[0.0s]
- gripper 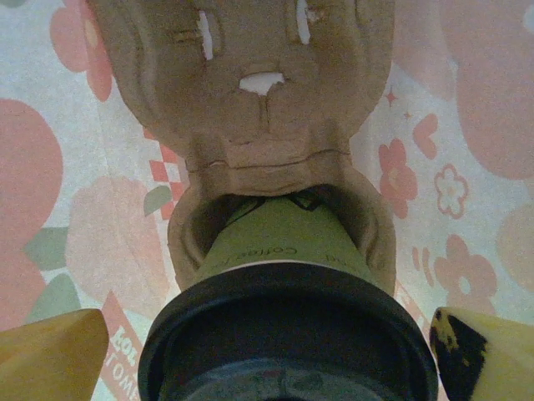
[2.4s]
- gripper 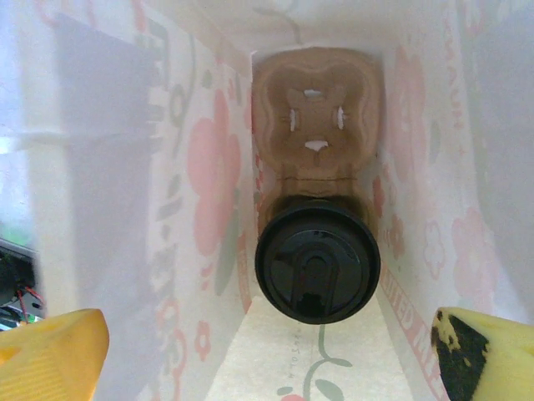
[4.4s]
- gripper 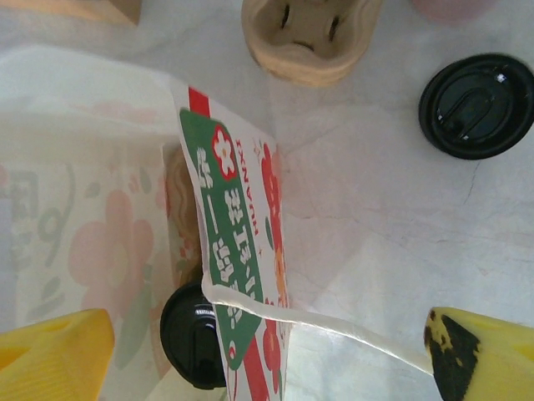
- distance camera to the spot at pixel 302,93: 35 centimeters
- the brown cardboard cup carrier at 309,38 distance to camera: 30 centimeters
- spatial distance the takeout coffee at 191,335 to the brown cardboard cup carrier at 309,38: 28 centimeters
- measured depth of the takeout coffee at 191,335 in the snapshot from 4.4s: 25 centimeters
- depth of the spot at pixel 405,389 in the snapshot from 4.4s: 35 centimeters
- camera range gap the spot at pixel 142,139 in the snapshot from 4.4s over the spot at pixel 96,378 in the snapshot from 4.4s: 19 centimeters
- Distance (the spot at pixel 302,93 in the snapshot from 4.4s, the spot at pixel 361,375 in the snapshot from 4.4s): 31 centimeters
